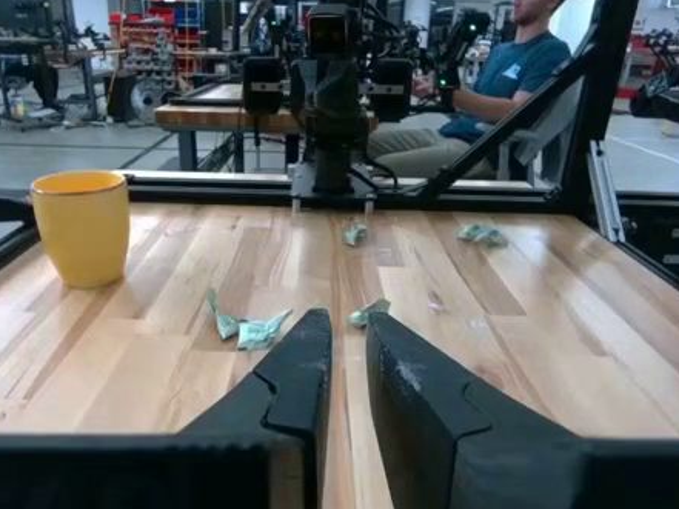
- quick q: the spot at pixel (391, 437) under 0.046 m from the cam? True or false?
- false
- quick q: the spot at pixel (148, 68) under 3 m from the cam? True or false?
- false
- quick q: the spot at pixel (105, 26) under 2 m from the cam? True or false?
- false
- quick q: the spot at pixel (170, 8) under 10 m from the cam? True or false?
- true
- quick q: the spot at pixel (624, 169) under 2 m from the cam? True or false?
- false
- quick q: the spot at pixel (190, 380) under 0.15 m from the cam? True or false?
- false
